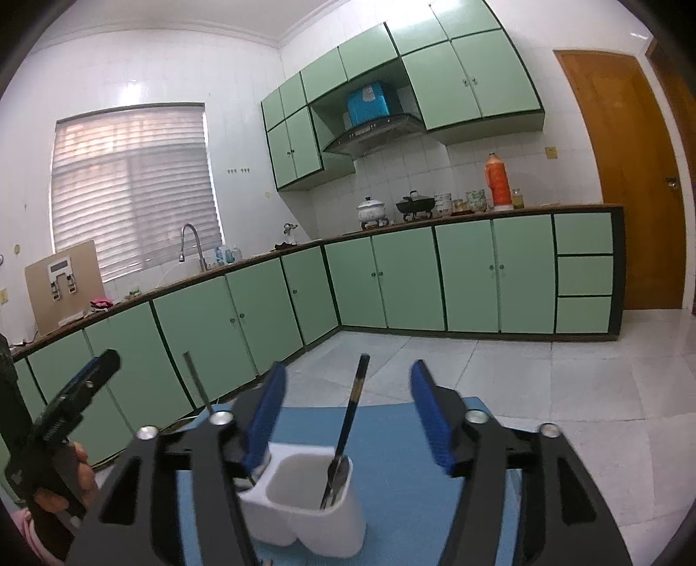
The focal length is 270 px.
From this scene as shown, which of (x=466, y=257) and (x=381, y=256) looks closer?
(x=466, y=257)

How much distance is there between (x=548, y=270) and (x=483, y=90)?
3.751ft

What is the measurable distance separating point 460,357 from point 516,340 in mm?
407

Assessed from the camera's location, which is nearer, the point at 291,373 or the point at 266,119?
the point at 291,373

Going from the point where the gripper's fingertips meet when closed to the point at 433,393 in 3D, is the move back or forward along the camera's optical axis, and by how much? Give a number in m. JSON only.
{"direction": "back", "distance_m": 0.038}

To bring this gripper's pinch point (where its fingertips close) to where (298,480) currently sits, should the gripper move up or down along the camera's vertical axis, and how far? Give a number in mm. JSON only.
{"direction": "down", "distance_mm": 148}

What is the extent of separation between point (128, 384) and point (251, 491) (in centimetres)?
141.1

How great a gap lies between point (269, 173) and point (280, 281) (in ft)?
4.223

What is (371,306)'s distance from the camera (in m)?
2.074

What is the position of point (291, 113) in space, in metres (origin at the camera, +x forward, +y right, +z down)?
(2.032, -0.532, -1.704)

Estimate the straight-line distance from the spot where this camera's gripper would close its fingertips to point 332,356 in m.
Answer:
1.811

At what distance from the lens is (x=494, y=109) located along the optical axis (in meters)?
1.120

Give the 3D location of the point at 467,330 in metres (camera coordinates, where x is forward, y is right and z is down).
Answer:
(1.629, 0.787, 0.221)

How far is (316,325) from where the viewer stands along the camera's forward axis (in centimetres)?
211.9

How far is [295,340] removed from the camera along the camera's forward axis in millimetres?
1940

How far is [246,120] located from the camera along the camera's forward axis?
2144 mm

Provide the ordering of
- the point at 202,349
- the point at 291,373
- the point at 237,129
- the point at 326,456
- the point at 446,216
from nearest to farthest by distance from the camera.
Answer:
the point at 326,456
the point at 202,349
the point at 446,216
the point at 291,373
the point at 237,129

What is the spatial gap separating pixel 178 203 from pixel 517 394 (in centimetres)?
254.9

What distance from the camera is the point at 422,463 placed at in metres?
0.311

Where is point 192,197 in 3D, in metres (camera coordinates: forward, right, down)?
(1.809, -1.277, -0.806)

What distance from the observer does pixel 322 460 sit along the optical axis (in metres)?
0.226

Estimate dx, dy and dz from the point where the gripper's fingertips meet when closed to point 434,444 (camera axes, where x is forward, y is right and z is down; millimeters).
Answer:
(-51, 28, 14)

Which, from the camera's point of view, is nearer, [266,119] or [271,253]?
[271,253]

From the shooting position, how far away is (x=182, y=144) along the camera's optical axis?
1675 millimetres

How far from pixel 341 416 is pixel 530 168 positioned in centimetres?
203.4

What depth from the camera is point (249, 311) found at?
1.642 meters

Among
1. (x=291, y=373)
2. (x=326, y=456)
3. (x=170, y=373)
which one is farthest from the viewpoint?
(x=291, y=373)
